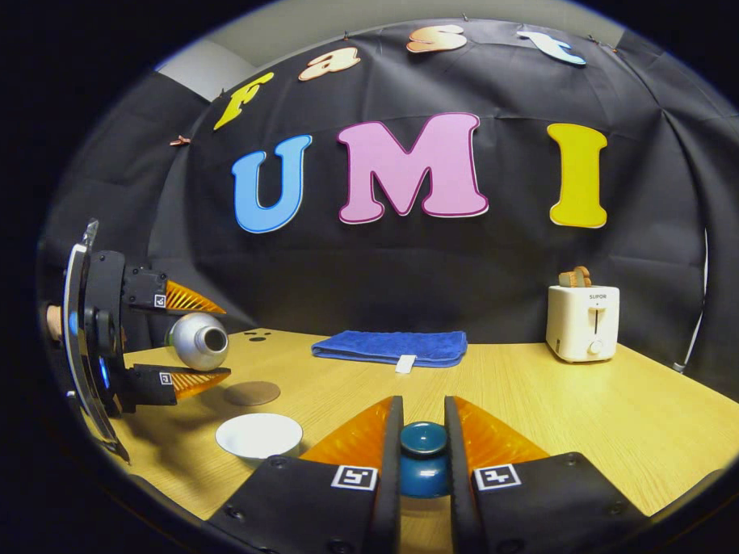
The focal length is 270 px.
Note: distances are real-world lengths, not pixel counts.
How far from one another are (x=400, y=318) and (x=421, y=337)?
0.316 feet

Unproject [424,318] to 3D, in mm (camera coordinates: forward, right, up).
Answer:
(691, 149, -130)

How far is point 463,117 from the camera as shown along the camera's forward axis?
1.720 ft

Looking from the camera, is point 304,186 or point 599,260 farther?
point 304,186

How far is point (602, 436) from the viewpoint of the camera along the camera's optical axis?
134 millimetres

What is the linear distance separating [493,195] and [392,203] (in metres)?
0.261

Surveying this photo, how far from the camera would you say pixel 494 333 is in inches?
24.39

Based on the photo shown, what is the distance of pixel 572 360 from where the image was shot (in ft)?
1.184

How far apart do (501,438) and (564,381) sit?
0.368 meters

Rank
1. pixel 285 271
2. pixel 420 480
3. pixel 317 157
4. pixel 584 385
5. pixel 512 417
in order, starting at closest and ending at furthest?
pixel 420 480 < pixel 512 417 < pixel 584 385 < pixel 317 157 < pixel 285 271

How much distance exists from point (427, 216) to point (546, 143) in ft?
1.273

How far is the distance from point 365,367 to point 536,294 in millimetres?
469

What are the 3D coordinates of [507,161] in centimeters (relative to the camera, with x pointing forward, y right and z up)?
(50.7, 31.8, 33.1)

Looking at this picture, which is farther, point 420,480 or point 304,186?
point 304,186

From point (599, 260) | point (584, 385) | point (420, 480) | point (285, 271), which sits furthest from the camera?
point (285, 271)

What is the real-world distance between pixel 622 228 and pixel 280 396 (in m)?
0.856

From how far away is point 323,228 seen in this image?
759 millimetres

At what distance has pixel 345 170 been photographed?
69.9cm

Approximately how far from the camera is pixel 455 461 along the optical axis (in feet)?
0.222

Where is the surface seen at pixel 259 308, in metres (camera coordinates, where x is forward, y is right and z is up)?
(0.932, -0.429, -0.128)

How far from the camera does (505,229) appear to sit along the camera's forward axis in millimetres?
553

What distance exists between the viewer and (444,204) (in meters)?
0.601
